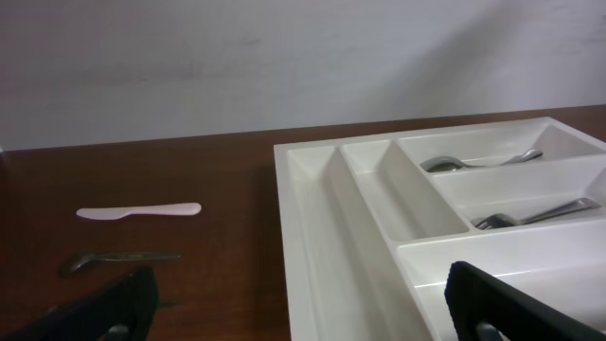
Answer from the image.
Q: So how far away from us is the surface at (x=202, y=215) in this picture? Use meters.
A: 0.393
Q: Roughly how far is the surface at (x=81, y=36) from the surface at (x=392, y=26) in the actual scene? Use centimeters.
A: 52.6
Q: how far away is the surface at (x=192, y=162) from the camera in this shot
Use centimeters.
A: 51.3
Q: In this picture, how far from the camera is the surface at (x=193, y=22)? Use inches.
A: 20.0
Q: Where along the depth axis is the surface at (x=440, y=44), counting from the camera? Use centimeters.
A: 55.6
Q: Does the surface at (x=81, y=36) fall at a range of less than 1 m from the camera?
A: Yes.
